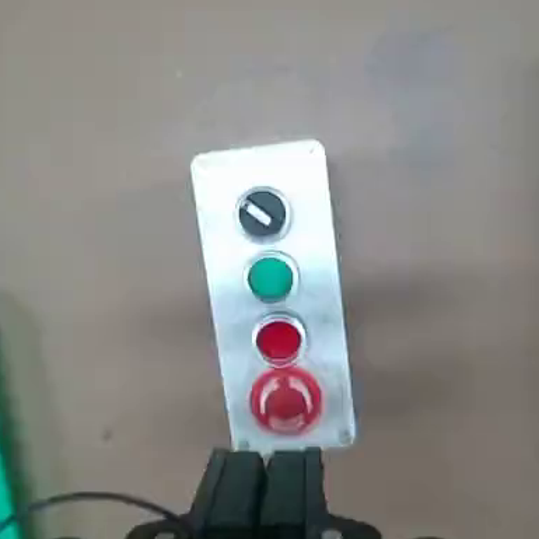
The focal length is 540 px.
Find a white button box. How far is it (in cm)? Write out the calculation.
Pixel: (270, 294)
Edges: (211, 306), (341, 291)
Apparent size = √((341 − 211)² + (306 − 291)²) = 131 px
Actual size ≈ 7.0 cm
Depth = focal length × actual size ÷ apparent size = 540 × 7.0 ÷ 131 = 28.9 cm
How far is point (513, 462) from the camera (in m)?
0.38
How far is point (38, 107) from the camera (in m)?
0.34
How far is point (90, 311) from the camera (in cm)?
36.8
